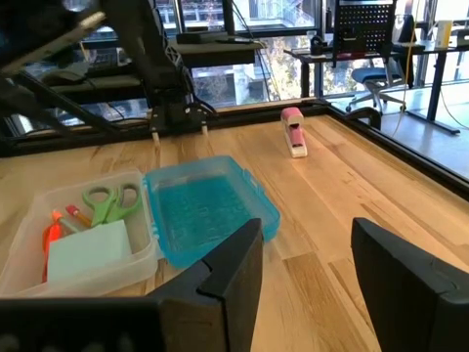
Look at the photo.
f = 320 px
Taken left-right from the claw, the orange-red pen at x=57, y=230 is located 0.288 meters left.
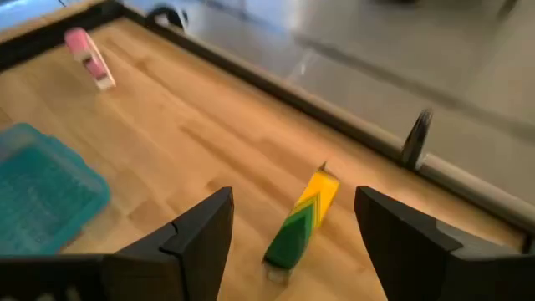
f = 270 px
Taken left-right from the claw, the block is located 0.018 meters right.
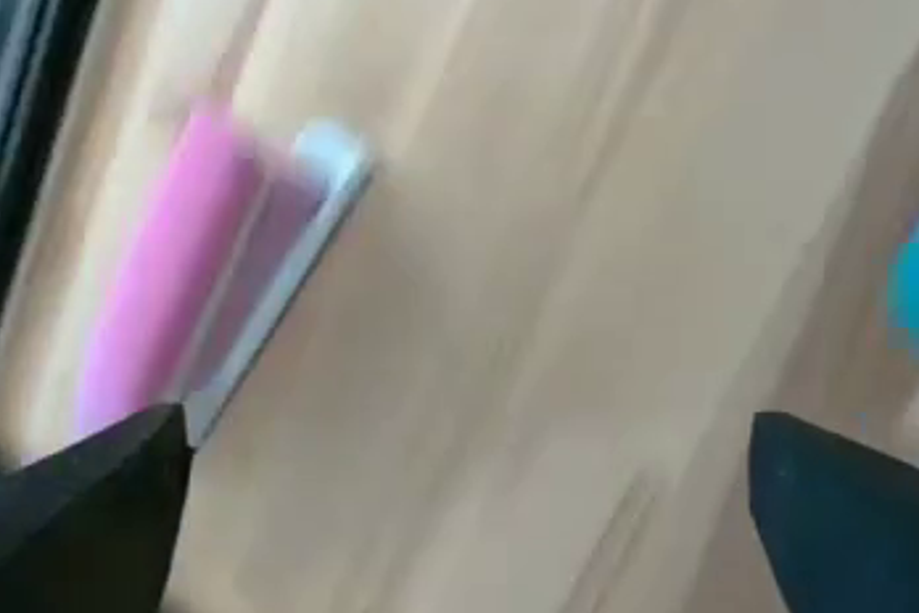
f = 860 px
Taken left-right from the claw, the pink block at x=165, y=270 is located 0.091 meters left.
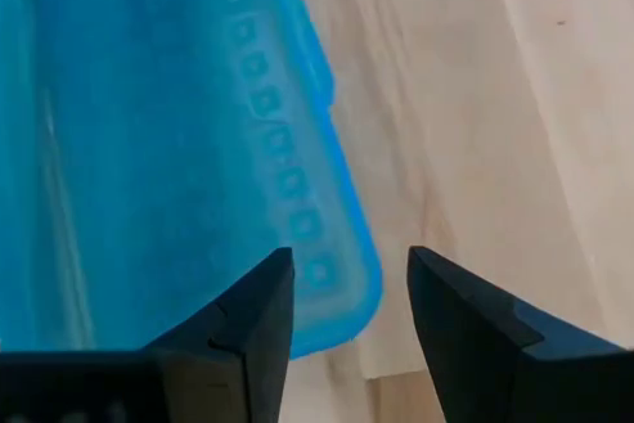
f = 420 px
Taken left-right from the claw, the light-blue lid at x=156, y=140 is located 0.079 meters left.
